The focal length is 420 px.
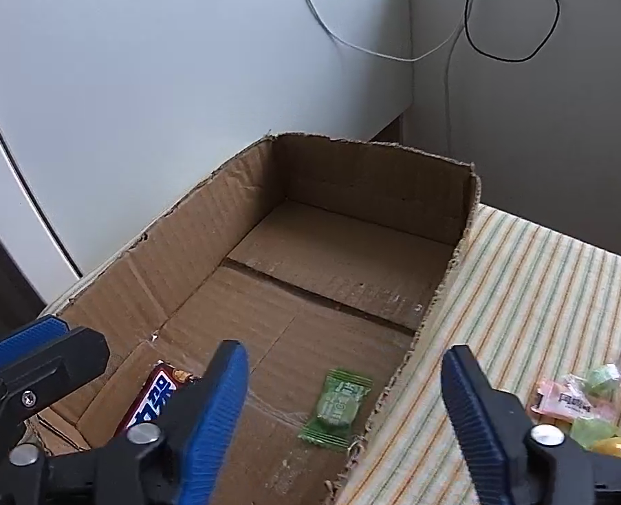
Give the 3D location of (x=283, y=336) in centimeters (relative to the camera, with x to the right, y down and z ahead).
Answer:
(-1.6, 5.0, 25.1)

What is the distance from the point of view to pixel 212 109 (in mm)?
394

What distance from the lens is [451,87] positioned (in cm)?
64.4

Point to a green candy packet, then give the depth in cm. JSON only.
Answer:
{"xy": [337, 406], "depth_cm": 20.8}

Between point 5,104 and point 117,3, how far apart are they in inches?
4.67

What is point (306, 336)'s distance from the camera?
0.815 feet

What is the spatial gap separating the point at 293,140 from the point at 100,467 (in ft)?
0.913

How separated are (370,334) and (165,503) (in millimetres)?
189

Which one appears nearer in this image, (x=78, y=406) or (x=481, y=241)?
(x=78, y=406)

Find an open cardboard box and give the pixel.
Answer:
[449, 250]

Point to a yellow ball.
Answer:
[614,446]

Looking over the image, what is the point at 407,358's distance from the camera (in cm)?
16.1

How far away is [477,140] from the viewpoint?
67.2cm

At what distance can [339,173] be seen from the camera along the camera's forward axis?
1.005ft

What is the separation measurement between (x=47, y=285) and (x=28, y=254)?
0.111 ft

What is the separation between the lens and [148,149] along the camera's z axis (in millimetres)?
354

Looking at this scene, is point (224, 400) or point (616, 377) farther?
point (616, 377)

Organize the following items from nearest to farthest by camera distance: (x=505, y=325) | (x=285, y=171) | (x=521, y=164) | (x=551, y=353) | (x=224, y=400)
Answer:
(x=224, y=400), (x=551, y=353), (x=505, y=325), (x=285, y=171), (x=521, y=164)

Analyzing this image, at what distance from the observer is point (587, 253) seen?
260 mm

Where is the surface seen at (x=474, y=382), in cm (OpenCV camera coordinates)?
(3.9, 3.2, 9.3)
